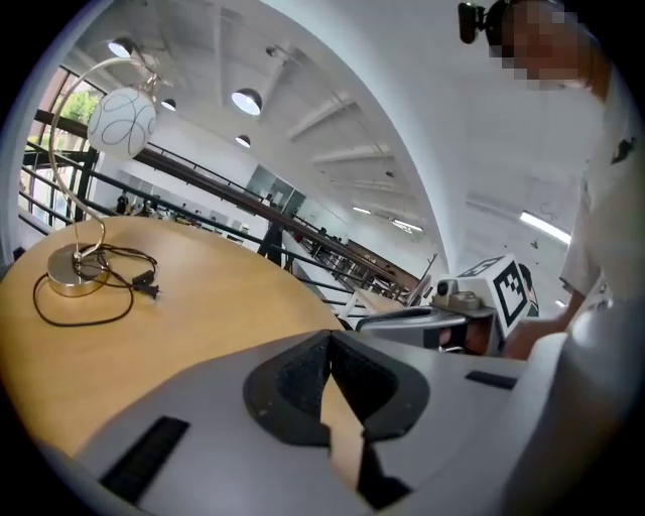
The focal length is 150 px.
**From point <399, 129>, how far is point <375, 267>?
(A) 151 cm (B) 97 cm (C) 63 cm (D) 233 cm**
A

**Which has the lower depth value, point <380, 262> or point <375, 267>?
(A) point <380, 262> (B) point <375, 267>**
B

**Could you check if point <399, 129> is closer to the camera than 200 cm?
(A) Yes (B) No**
A

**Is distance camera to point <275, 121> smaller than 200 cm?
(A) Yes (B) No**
B

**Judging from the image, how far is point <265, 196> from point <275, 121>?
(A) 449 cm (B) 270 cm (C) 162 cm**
B

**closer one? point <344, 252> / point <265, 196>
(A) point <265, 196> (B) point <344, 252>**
B

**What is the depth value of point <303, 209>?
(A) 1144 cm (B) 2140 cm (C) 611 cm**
C

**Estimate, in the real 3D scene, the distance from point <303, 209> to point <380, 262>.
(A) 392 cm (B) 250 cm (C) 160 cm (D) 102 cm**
A

